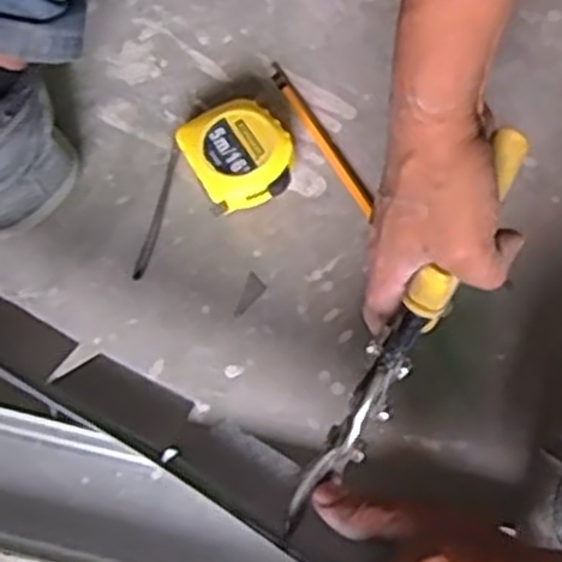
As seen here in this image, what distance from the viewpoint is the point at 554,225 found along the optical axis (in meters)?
0.591

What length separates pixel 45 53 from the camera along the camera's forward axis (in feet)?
1.727

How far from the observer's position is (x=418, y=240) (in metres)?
0.424

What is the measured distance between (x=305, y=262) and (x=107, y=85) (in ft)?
0.654

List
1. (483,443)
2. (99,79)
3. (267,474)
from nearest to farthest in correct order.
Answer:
1. (267,474)
2. (483,443)
3. (99,79)

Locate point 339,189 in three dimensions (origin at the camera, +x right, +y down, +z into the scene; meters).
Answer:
(0.041, -0.064, 0.605)

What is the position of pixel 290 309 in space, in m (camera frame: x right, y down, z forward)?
(0.007, 0.018, 0.582)

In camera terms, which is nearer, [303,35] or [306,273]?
[306,273]

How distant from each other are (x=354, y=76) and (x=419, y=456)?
10.93 inches

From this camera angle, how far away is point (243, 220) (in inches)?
23.61

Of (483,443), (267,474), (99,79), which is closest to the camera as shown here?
(267,474)

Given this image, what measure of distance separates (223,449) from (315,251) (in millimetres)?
161

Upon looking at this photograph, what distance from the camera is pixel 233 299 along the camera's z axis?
23.12 inches

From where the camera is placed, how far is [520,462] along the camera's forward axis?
0.535 meters

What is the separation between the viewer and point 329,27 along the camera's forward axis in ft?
2.132

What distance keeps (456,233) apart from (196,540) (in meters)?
0.261

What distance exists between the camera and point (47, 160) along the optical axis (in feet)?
1.885

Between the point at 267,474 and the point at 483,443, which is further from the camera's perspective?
the point at 483,443

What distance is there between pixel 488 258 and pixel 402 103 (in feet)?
0.283

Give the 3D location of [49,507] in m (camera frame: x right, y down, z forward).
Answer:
(-0.138, 0.136, 0.564)

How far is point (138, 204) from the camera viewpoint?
610 mm

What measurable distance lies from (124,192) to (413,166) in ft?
0.859

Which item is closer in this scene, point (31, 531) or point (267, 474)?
point (267, 474)
